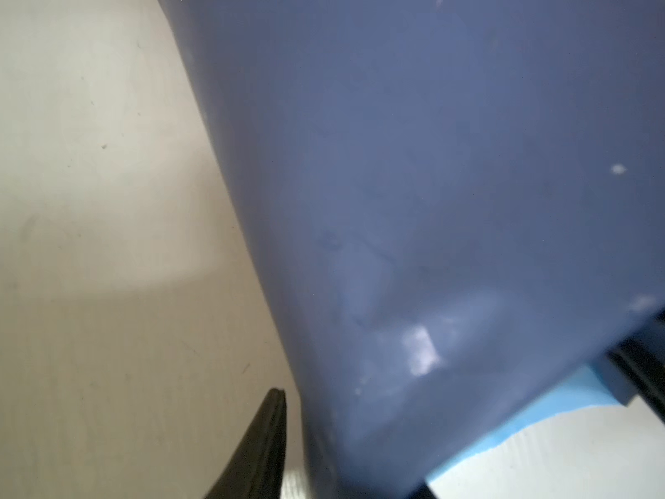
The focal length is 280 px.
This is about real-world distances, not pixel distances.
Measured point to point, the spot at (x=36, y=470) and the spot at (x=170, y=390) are 4.8 centimetres apart.
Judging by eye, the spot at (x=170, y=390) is 10.8 centimetres from the camera.
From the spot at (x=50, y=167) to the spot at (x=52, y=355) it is 6.8 centimetres.
